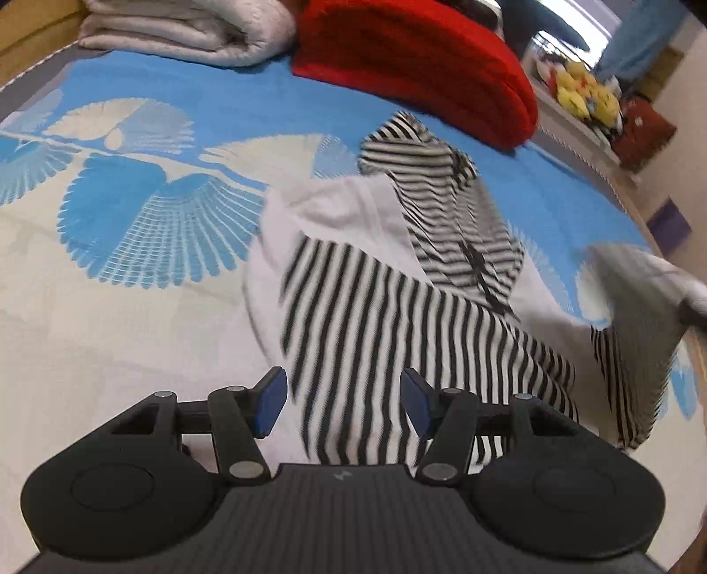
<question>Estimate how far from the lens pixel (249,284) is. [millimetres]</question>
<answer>around 278 millimetres</answer>
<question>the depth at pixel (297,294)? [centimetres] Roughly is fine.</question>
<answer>around 28 centimetres</answer>
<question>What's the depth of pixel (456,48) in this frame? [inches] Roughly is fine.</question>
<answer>around 18 inches</answer>
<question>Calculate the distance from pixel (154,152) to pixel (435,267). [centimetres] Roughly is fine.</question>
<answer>around 36 centimetres</answer>
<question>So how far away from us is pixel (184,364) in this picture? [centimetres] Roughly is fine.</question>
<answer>around 22 centimetres</answer>
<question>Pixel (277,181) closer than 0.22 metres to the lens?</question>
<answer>no</answer>
